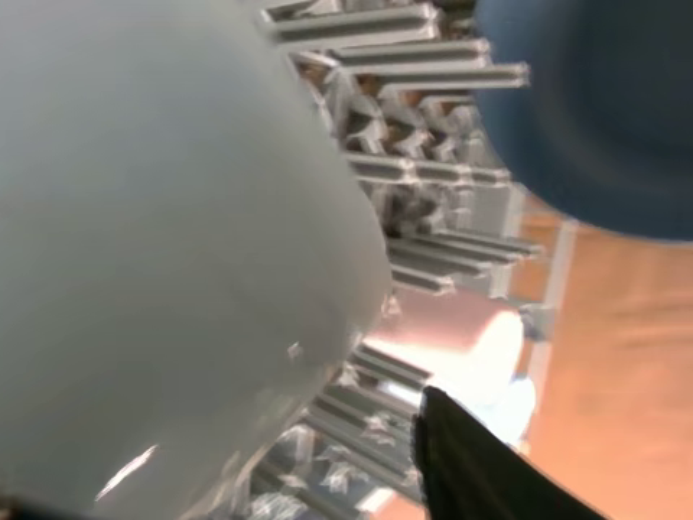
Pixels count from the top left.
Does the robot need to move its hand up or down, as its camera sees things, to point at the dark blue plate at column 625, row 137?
Move the hand up.
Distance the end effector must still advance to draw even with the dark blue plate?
I'd say 180 millimetres.
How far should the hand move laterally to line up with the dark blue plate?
From here, 174 millimetres to the right.
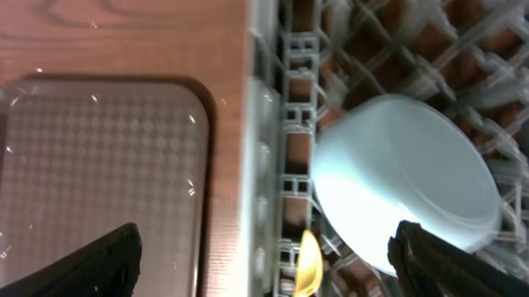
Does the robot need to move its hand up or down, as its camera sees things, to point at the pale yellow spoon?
Move the hand down.
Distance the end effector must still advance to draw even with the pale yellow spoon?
I'd say 91 millimetres.
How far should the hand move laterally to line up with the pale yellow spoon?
From here, 40 millimetres to the right.
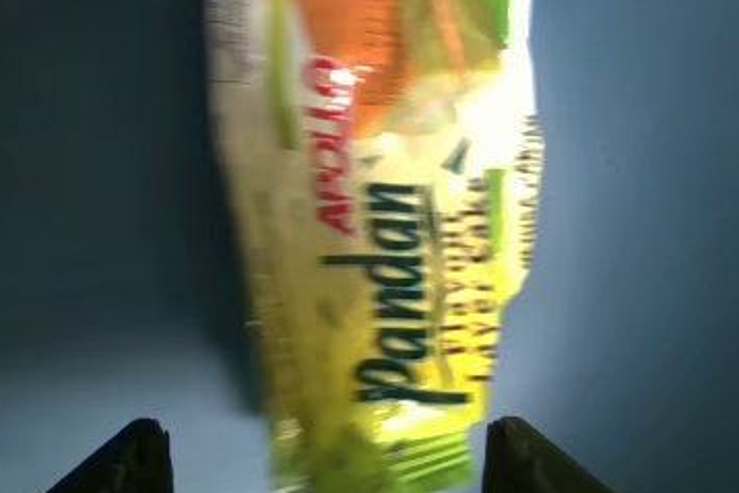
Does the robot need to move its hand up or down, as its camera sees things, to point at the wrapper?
Move the hand up.
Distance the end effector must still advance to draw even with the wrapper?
I'd say 42 millimetres.
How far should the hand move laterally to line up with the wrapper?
From here, 12 millimetres to the right.
